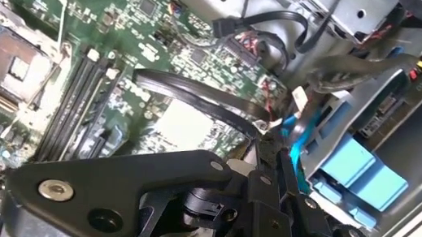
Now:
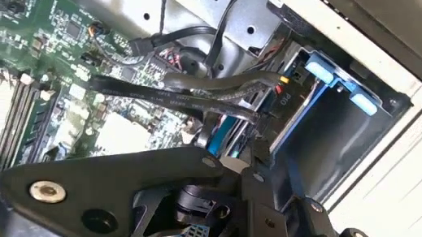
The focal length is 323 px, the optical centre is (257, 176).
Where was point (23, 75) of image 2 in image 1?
[91, 50]
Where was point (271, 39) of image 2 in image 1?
[381, 24]
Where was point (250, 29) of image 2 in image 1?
[360, 13]
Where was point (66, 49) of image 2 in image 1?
[136, 27]
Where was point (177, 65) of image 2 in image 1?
[252, 50]
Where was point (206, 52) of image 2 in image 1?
[283, 39]
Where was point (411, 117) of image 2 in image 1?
out of view
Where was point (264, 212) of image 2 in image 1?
on the gripper
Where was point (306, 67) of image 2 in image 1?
out of view
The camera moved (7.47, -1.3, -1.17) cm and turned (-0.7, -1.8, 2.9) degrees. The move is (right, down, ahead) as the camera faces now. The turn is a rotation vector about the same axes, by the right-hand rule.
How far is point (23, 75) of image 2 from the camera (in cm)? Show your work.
In image 1: (91, 50)
Lens distortion: small
With the camera's turn undone = (91, 50) rotated by (0.7, 1.8, -2.9) degrees = (97, 56)
Parallax in x = 97 - 23 = 74 px
Pixels from centre = 97 - 257 = -160 px
Depth = (focal length * move right - pixels from centre * move ahead) / parallax = (323 * 7.47 - (-160) * (-1.17)) / 74 = (2412.81 - 187.2) / 74 = 2225.61 / 74 = 30.1 cm
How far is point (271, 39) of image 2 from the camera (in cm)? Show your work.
In image 1: (381, 24)
Lens distortion: small
With the camera's turn undone = (381, 24) rotated by (0.7, 1.8, -2.9) degrees = (385, 11)
Parallax in x = 385 - 271 = 114 px
Pixels from centre = 385 - 257 = 128 px
Depth = (focal length * move right - pixels from centre * move ahead) / parallax = (323 * 7.47 - 128 * (-1.17)) / 114 = (2412.81 - (-149.76)) / 114 = 2562.57 / 114 = 22.5 cm
